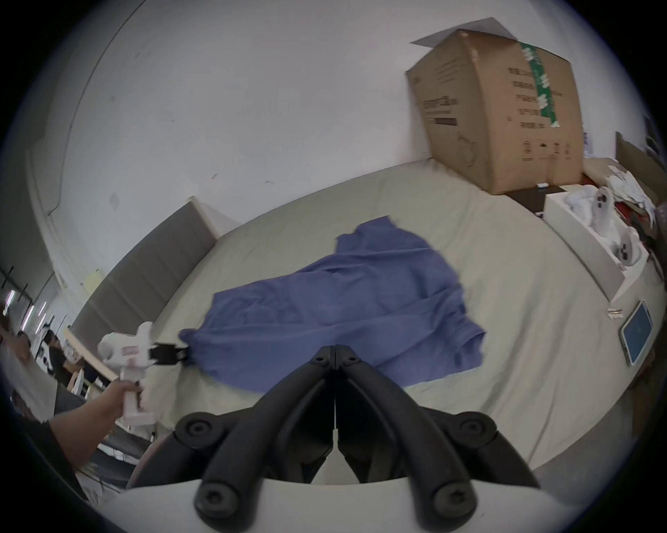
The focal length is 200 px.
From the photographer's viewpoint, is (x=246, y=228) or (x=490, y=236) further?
(x=246, y=228)

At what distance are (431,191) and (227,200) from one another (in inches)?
47.23

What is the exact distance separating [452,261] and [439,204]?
245mm

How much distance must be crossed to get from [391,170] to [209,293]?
0.977 m

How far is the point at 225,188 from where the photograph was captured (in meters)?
1.093

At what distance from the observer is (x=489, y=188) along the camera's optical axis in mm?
439

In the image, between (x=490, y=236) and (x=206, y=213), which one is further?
(x=206, y=213)

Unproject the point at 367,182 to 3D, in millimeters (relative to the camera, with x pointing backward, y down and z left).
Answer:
(-866, -398, -158)

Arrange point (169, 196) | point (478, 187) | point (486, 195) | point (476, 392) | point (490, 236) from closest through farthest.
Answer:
point (476, 392), point (490, 236), point (486, 195), point (478, 187), point (169, 196)

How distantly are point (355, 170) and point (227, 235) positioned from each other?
915 mm

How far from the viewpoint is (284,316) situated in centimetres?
37.5

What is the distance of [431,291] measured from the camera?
0.290m

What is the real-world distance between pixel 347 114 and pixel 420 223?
0.766 metres

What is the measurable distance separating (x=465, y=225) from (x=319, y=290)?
36.1 centimetres

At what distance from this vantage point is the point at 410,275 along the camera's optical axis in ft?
1.103

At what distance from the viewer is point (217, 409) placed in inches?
10.27

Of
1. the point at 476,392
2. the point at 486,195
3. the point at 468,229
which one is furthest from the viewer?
the point at 486,195

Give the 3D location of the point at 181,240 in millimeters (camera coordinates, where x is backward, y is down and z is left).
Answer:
(-976, -162, 939)

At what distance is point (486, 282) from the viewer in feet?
0.861

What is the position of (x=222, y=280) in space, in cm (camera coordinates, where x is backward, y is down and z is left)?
(-66.5, 5.0, 41.6)

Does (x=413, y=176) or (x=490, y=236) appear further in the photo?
(x=413, y=176)

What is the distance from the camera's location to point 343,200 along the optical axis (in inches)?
30.73

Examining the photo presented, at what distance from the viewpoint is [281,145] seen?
3.039ft
